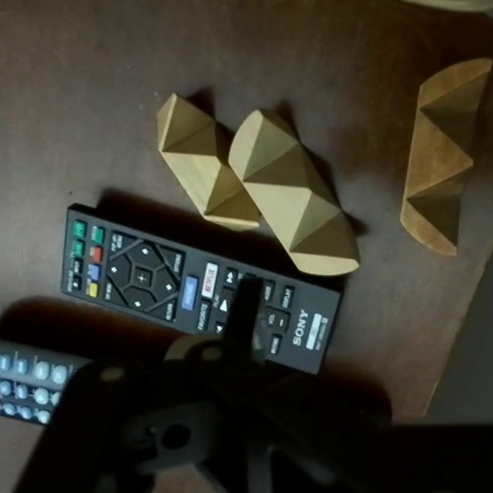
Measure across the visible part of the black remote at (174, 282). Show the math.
Real size ≈ 12.8 cm
Edge pixels: (65, 246), (331, 335)
Size in pixels = √((331 − 65)² + (335 − 246)²) = 280 px
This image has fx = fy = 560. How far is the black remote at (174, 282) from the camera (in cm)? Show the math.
Depth = focal length × real size / size in pixels = 560 × 12.8 / 280 = 25.6 cm
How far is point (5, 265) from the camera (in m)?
0.29
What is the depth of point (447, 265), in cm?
24.7
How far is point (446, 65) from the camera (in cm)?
21.8
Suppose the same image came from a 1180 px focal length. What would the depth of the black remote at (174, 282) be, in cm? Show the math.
Depth = focal length × real size / size in pixels = 1180 × 12.8 / 280 = 53.9 cm
